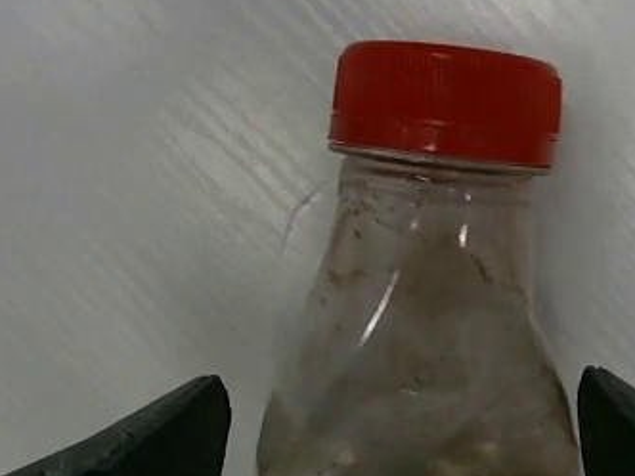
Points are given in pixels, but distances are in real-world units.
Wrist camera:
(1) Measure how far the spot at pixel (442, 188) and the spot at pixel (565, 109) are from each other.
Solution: It's about 3.9 cm.
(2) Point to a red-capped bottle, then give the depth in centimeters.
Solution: (425, 459), 12.6 cm
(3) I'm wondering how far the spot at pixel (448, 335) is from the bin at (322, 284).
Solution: I can't spot any bin.
